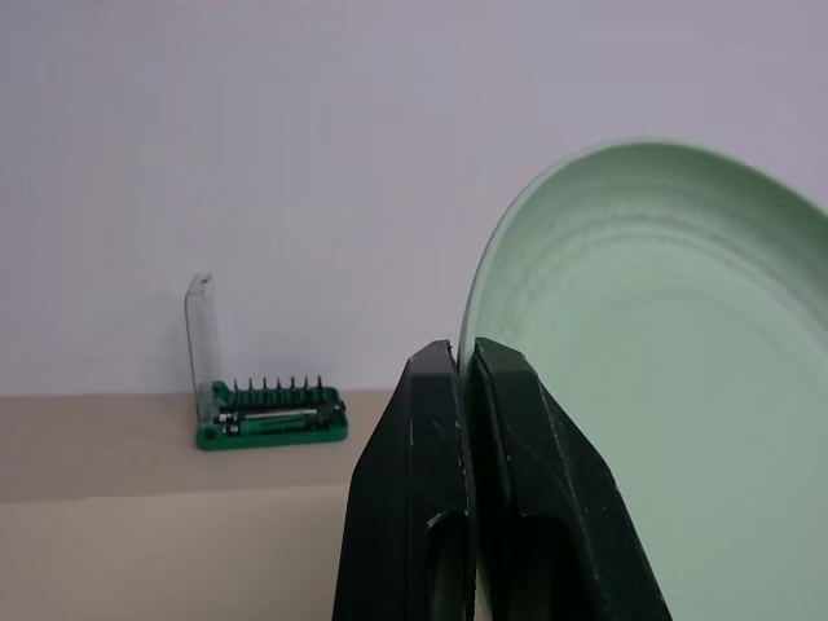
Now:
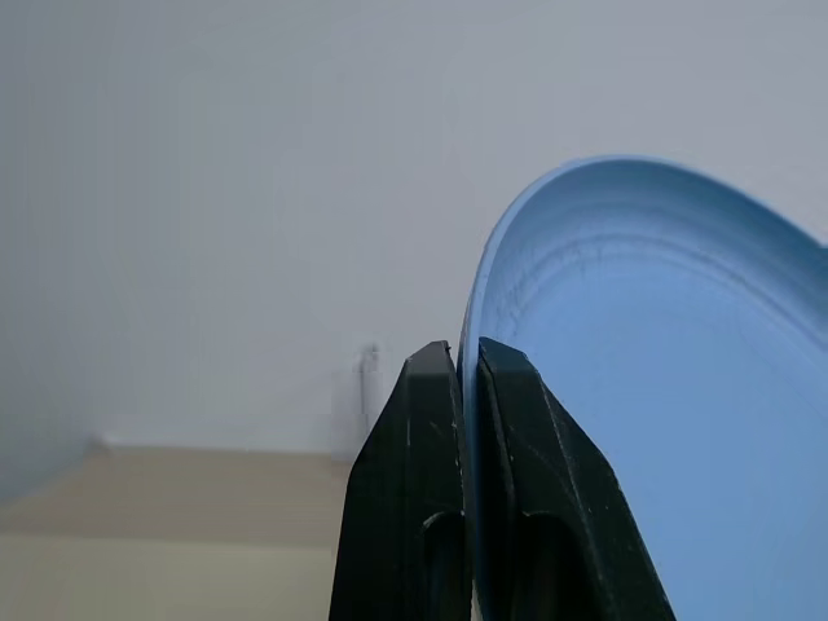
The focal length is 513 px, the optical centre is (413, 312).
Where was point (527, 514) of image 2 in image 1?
on the gripper
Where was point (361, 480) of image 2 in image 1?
on the gripper
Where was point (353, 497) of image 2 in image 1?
on the gripper
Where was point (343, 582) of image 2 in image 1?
on the gripper
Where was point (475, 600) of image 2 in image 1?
on the gripper
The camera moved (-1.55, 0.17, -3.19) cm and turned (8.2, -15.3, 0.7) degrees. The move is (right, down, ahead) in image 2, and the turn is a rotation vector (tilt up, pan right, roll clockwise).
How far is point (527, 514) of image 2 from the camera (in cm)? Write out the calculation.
In image 1: it moves with the camera, so can't triangulate
Depth ≈ 6.0 cm
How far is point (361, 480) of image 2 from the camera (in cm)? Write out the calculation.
In image 1: it moves with the camera, so can't triangulate
Depth ≈ 6.4 cm
